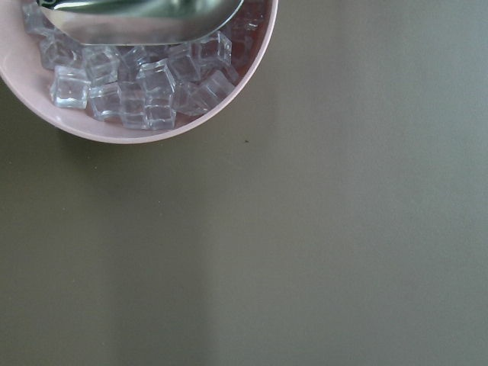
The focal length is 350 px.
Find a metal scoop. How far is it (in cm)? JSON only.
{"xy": [94, 22], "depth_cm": 24.9}
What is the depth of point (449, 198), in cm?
32.6
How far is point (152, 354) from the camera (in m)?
0.34
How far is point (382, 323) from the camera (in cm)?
33.0
